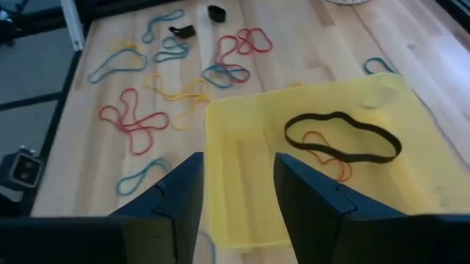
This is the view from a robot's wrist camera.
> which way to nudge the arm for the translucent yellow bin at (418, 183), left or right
Right
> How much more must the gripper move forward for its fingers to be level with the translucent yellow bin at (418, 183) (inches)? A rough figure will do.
Roughly 6 in
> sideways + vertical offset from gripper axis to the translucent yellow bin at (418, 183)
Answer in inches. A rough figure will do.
9 in right, 5 in down
